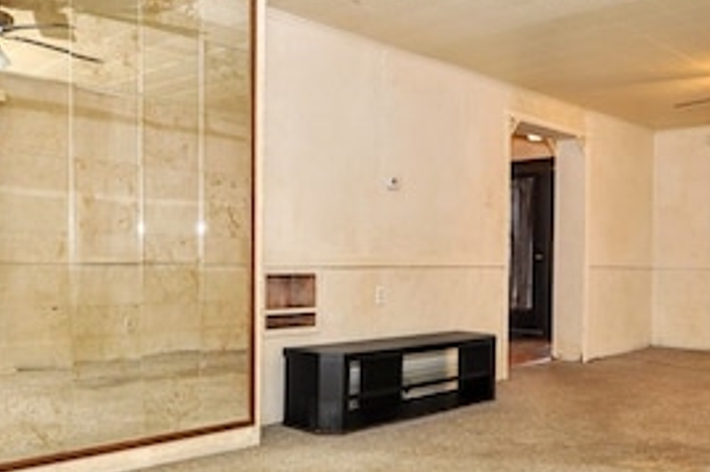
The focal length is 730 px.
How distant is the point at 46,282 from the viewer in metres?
3.64

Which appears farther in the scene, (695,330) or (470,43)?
(695,330)

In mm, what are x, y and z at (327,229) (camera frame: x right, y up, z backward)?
(-186, 35, -5303)

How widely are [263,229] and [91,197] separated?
46.2 inches

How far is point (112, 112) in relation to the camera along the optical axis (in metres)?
3.87

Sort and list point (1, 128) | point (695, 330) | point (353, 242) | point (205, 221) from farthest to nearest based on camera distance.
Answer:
point (695, 330) → point (353, 242) → point (205, 221) → point (1, 128)

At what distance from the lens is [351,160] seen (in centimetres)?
550

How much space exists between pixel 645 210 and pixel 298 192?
554 centimetres

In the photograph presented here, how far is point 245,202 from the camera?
4409mm

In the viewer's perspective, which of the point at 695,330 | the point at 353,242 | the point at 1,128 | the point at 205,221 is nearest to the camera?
the point at 1,128

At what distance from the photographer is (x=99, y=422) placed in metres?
3.75

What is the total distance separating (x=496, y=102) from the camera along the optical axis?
6.86m

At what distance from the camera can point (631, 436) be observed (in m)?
4.46

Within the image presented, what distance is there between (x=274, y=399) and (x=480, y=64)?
3.36 meters

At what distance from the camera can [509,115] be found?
7.01 m

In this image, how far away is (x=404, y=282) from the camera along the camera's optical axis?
590 centimetres

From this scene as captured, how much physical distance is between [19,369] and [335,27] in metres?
3.21

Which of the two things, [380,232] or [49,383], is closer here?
[49,383]

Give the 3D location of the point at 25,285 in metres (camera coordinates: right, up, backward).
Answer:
(-1.57, -0.24, -3.56)

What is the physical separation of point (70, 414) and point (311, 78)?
2798 millimetres

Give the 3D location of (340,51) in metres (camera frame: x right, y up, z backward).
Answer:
(-0.09, 1.35, -5.47)

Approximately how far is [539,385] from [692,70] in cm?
306

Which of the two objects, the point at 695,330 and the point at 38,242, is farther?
the point at 695,330
